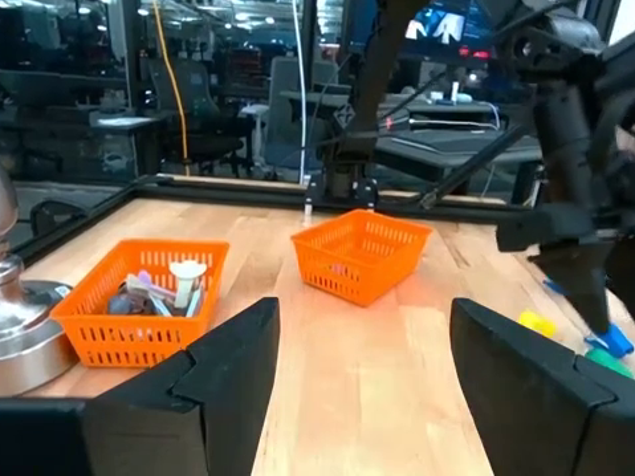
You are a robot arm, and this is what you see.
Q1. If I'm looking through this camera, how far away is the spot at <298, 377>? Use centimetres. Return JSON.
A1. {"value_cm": 35.9}

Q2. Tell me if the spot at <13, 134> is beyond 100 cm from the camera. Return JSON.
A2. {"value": true}

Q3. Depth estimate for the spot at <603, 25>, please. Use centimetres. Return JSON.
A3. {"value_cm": 62.9}

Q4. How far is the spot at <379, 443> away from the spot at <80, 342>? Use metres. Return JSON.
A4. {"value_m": 0.239}

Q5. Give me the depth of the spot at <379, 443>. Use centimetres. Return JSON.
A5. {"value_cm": 29.9}

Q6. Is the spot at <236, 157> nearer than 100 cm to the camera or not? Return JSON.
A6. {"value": false}

